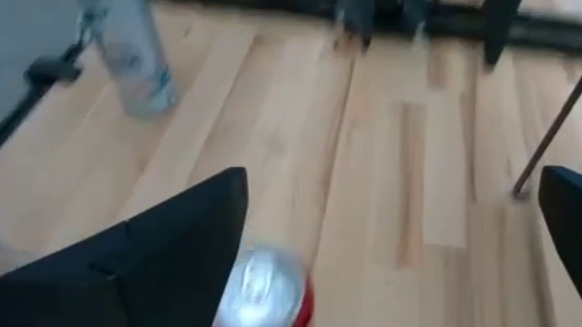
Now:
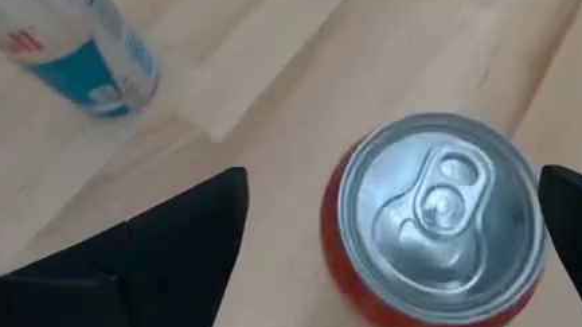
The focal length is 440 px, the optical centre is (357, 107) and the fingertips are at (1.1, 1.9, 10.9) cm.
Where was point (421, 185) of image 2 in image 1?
[243, 286]
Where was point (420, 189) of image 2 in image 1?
[243, 288]
